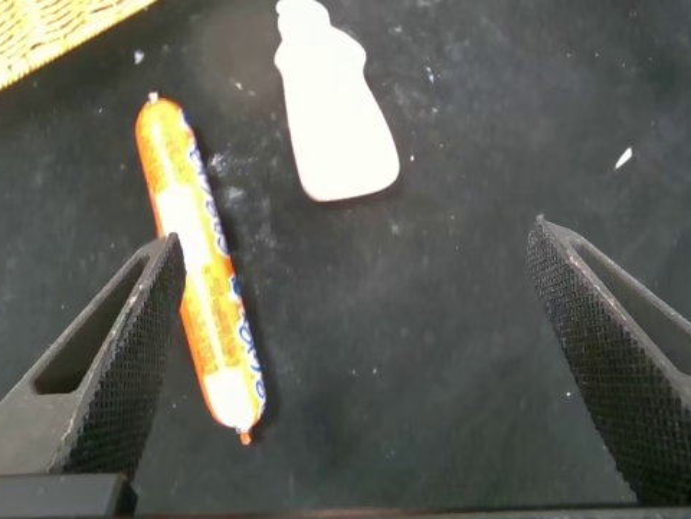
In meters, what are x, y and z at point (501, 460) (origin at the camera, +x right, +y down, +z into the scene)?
(0.085, 0.109, 0.258)

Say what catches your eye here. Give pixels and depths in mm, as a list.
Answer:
- pink bottle [333, 123]: 246 mm
- sausage [199, 274]: 212 mm

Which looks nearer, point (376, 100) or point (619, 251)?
point (376, 100)

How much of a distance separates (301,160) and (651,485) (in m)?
0.20

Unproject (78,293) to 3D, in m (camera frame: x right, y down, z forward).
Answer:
(-0.130, 0.016, 0.218)

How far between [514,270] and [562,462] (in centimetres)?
11.1

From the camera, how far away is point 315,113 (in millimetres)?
245

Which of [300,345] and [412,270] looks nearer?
[300,345]

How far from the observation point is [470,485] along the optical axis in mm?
250

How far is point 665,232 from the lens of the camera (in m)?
0.32

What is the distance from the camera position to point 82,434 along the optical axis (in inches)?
2.66

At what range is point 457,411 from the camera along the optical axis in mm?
257

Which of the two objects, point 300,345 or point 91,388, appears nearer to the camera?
point 91,388

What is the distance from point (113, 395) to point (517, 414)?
240 mm

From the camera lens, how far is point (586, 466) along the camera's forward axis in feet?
0.89

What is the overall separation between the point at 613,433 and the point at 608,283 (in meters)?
0.03

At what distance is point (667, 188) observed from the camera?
33.4 centimetres

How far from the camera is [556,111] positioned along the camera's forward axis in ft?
1.06
